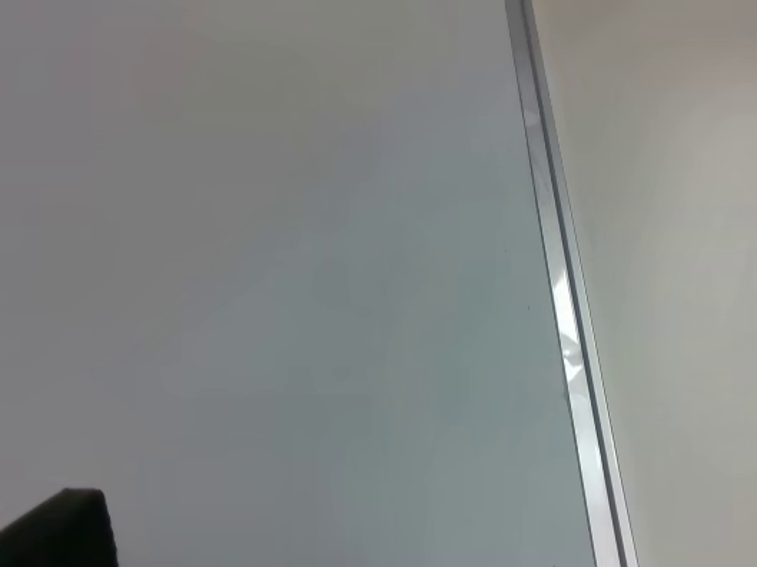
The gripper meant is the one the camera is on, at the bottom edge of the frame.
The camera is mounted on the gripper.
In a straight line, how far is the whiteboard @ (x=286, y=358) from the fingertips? Distance from the fingertips to the whiteboard @ (x=286, y=358): 31.8 cm.
